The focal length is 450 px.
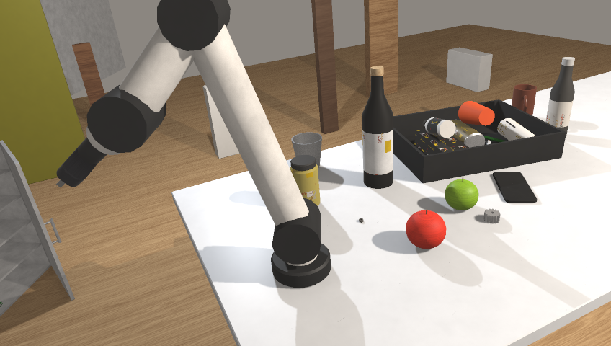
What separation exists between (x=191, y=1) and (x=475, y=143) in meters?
0.90

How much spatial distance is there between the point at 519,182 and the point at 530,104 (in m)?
0.44

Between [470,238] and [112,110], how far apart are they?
71.7 cm

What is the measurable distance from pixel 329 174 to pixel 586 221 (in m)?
0.61

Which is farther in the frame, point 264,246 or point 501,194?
point 501,194

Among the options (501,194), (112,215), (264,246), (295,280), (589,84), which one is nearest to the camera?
(295,280)

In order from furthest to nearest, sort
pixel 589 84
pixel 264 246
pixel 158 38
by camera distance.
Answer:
pixel 589 84, pixel 264 246, pixel 158 38

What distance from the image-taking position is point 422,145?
4.274 ft

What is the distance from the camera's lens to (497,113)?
145.8cm

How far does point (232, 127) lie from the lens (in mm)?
730

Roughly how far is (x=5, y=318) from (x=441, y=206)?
74.12 inches

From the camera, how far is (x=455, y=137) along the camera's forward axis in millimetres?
1290

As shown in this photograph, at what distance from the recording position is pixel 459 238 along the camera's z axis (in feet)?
3.08

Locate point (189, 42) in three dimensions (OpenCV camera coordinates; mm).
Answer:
(-167, -187, 652)

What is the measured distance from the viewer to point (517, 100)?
1433 mm

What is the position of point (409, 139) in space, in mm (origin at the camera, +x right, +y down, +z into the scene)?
(323, -104, 1405)

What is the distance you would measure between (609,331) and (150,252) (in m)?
1.96

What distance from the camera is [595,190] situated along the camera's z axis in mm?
1060

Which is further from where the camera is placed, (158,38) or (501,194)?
(501,194)

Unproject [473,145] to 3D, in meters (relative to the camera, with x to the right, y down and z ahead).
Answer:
(0.465, -0.077, 1.255)

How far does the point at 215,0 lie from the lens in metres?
0.65

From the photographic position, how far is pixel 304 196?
1.07 meters

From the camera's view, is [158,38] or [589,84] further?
[589,84]
